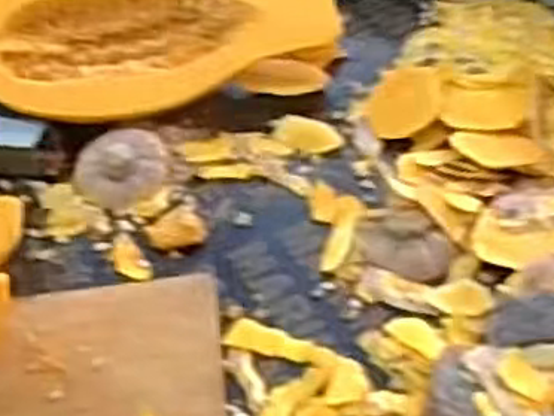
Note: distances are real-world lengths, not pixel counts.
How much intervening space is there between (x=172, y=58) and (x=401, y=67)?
22.1 cm

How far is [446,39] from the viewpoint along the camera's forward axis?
1.02 m

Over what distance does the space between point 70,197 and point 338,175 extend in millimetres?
243

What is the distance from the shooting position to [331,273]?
0.81m

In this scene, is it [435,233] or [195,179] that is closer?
[435,233]

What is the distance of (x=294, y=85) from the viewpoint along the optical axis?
0.96 meters

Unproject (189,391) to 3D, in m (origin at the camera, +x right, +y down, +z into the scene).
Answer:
(-0.063, 0.132, 0.706)

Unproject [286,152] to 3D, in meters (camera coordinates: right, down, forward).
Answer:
(0.009, -0.050, 0.922)

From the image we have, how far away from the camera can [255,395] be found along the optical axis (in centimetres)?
72.6

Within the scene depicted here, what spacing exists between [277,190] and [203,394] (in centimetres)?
23.8

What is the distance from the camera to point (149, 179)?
896mm

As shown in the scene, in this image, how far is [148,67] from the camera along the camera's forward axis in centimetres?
95.5

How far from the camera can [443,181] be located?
2.751 ft

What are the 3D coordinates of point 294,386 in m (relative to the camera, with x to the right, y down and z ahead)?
(0.013, 0.133, 0.728)

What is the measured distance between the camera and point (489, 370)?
621 millimetres

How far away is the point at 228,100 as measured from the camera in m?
0.95

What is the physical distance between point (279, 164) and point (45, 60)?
0.830 ft

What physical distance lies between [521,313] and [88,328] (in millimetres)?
332

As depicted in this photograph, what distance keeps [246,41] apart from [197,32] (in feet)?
0.16
